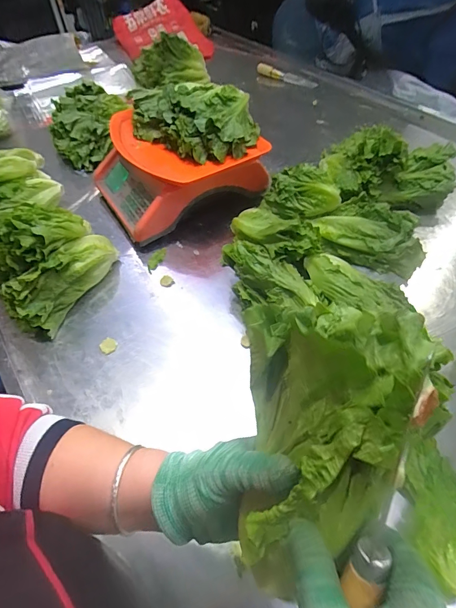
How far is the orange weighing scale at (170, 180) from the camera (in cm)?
75.0
